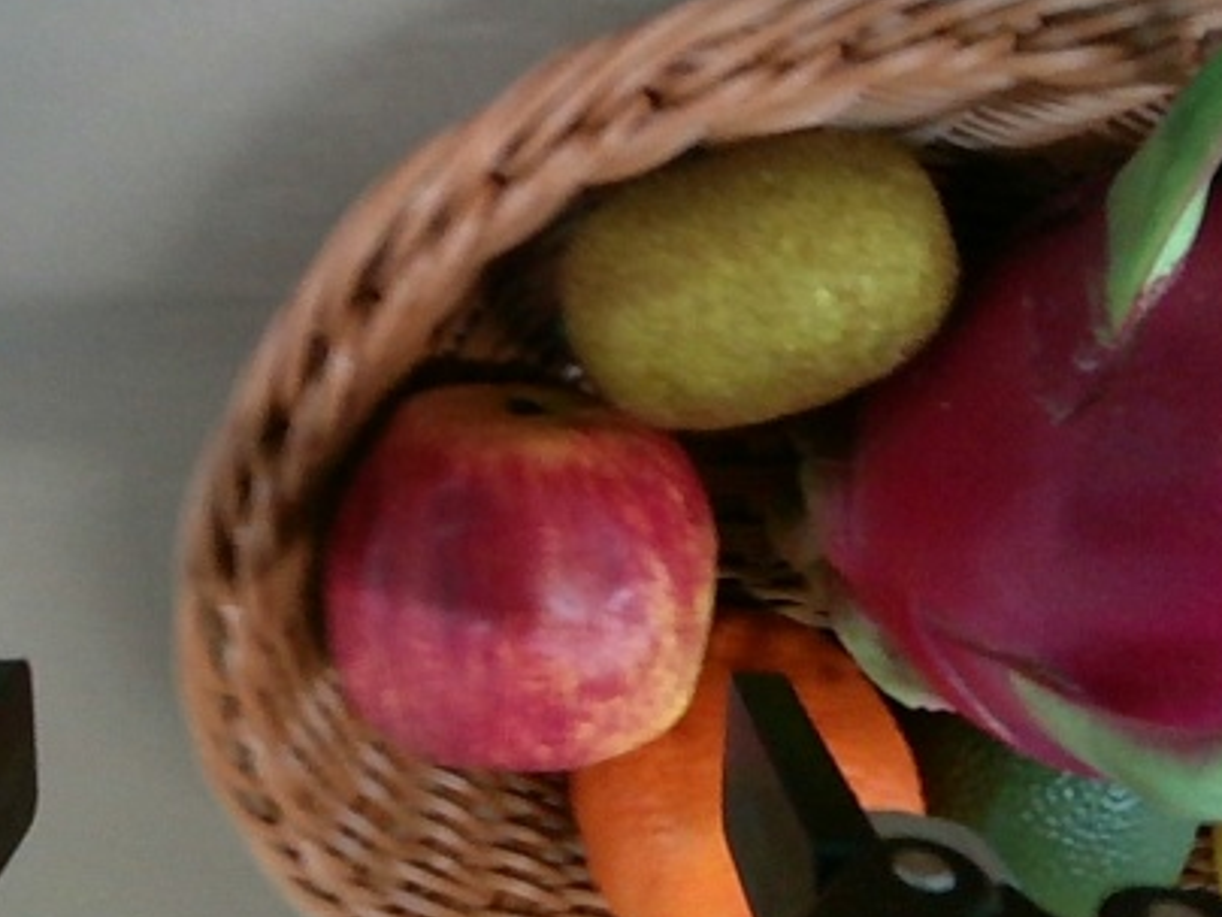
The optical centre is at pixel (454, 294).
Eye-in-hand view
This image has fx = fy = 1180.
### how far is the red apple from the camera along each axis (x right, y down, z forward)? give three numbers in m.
(0.011, 0.041, 0.190)

